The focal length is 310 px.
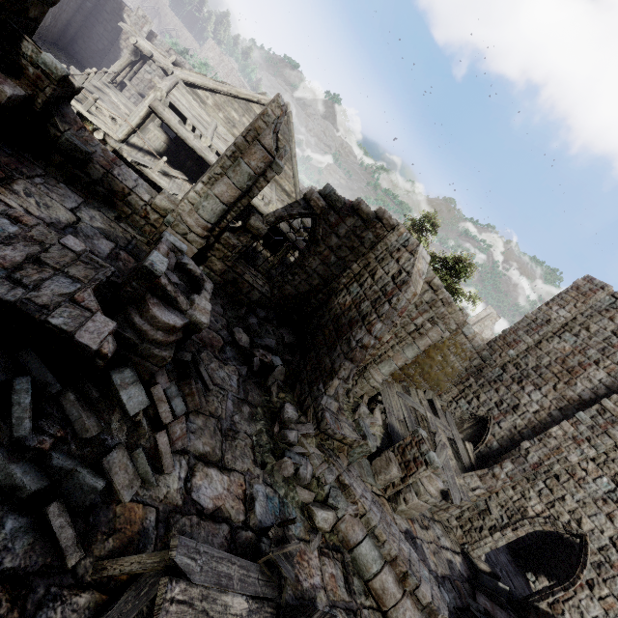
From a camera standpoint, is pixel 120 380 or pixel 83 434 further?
pixel 120 380

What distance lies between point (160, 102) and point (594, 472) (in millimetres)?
21695

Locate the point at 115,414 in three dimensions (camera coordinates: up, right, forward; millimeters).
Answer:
(-1529, -2800, 4469)

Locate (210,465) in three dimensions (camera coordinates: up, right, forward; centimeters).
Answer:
(-288, -182, 568)

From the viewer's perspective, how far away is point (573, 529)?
10.9 metres

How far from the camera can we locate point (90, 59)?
24.8m

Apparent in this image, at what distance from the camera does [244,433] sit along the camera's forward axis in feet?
22.9

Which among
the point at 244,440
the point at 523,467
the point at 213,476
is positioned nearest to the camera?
the point at 213,476

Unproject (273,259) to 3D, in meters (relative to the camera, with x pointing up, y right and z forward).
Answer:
(2.83, -2.01, 17.58)

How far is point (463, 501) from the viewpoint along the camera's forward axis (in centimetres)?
1202

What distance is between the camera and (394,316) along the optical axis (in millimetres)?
9297

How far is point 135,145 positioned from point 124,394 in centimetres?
1323

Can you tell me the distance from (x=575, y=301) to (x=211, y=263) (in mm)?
16685

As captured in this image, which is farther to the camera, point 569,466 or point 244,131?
point 569,466

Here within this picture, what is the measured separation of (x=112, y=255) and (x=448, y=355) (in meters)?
14.2

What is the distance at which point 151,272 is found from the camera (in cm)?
458

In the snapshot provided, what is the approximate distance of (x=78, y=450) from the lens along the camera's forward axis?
12.9 ft

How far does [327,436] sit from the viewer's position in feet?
27.1

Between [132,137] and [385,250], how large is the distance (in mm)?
12318

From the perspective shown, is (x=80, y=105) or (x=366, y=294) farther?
(x=80, y=105)

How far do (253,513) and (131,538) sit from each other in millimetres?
2312

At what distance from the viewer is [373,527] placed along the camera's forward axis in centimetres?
720

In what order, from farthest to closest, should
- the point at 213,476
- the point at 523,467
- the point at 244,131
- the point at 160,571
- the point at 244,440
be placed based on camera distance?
the point at 523,467
the point at 244,131
the point at 244,440
the point at 213,476
the point at 160,571
